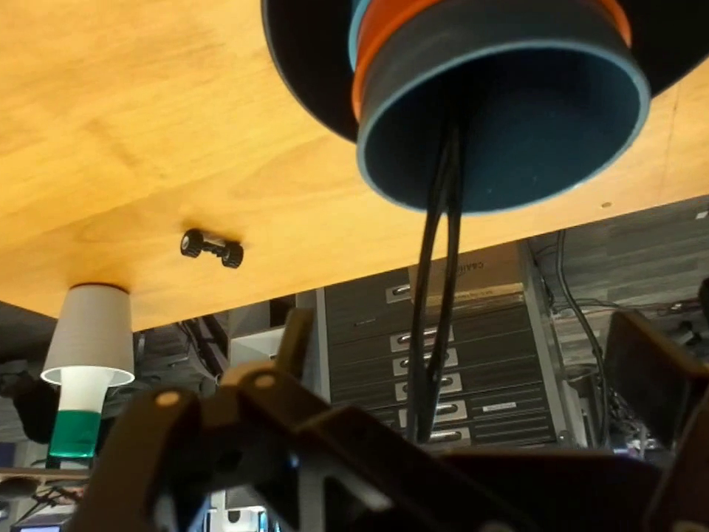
the point at (129, 368) vs the point at (212, 152) nearer: The point at (212, 152).
closer to viewer the point at (487, 324) vs the point at (280, 165): The point at (280, 165).
point-to-point distance the point at (129, 368)–the point at (41, 401): 2668 mm.
the point at (475, 230) observed depth: 471 mm.
the point at (304, 315) z distance from camera: 150 mm.
